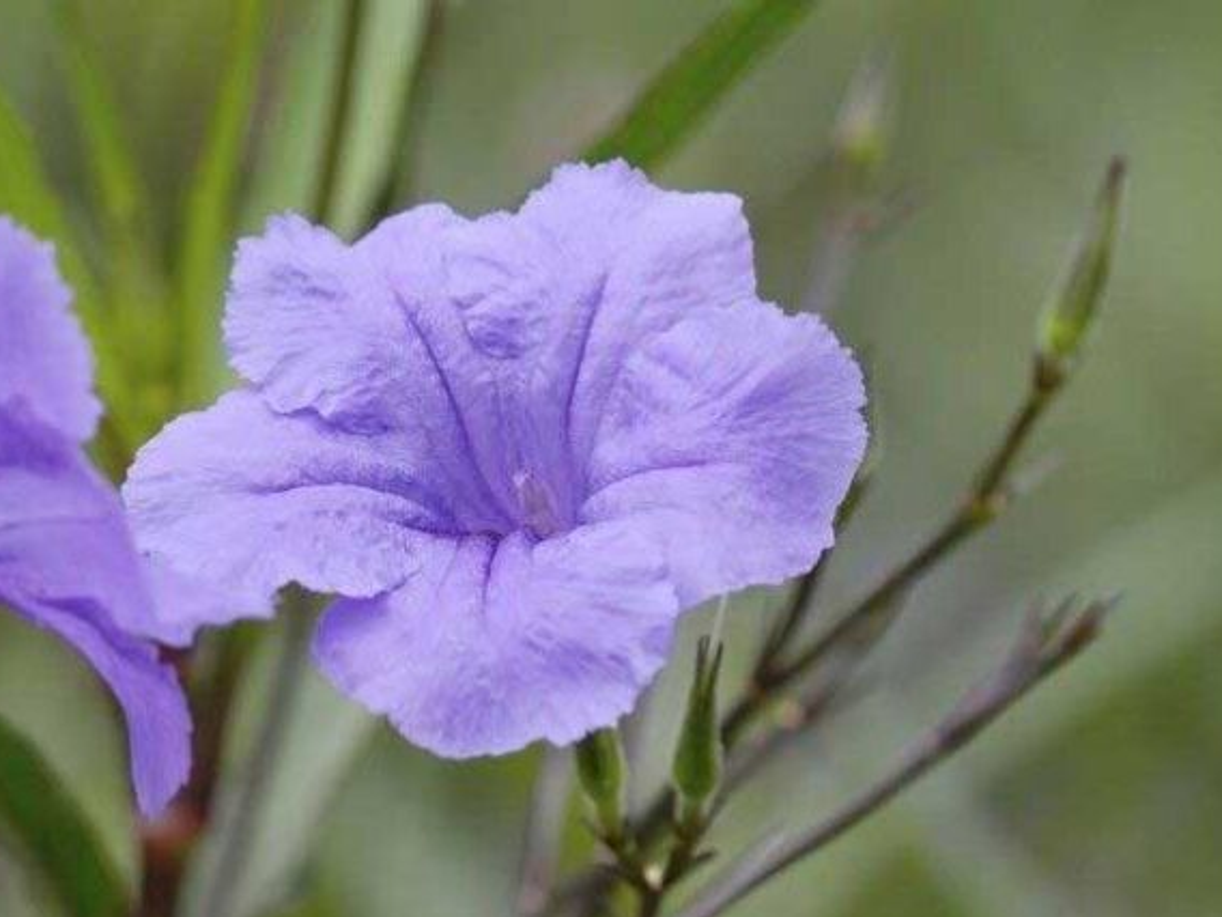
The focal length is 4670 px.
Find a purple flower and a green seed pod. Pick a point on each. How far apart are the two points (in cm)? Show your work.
Purple flower: pixel (504, 453), depth ~ 30.4 cm
Green seed pod: pixel (1081, 285), depth ~ 32.7 cm
Gap in the image plane ~ 4.4 cm
Depth gap = 32.7 - 30.4 = 2.3 cm
Distance = sqrt(gap in the image plane**2 + depth gap**2) = sqrt(4.4**2 + 2.3**2) = 5.0 cm
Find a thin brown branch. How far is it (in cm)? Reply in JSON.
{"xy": [745, 883], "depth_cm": 32.3}
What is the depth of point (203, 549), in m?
0.286
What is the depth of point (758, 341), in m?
0.290
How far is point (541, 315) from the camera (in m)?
0.298
